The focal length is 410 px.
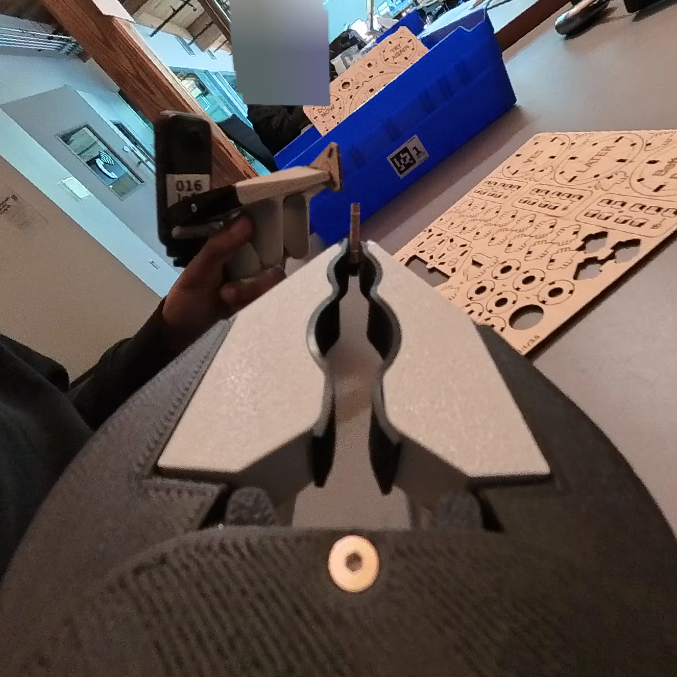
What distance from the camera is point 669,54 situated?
0.928 ft

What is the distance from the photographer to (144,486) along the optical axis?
0.221ft

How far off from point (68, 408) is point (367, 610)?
1.065ft

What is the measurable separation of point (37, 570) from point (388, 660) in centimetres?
4.5

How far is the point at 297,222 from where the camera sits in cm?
29.2

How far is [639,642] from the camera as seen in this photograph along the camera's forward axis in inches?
1.88

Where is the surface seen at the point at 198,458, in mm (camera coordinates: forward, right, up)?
(70, -22, -18)

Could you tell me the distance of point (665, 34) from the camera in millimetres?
308

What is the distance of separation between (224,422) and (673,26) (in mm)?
482

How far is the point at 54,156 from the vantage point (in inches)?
152.35

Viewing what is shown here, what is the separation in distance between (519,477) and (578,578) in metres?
0.016

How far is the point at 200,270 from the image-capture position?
1.003ft

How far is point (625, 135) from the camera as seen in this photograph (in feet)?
0.815

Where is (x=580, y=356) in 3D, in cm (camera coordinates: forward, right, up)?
(17.5, 10.4, -0.6)

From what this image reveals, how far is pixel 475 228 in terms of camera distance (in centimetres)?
29.3

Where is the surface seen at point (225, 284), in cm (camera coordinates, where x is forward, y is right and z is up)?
(31.2, -8.5, 4.5)
